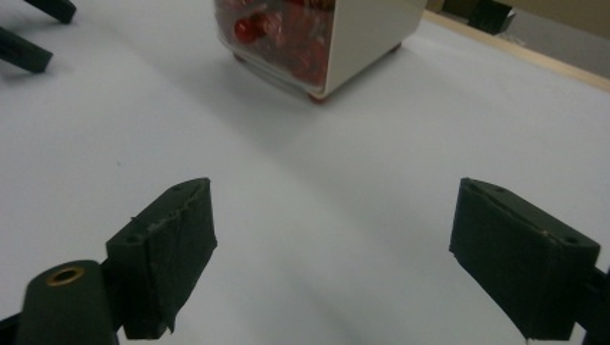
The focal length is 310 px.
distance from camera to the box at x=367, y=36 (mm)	246
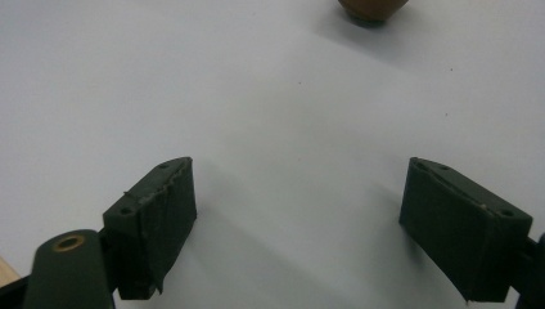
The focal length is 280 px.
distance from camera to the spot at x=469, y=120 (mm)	126
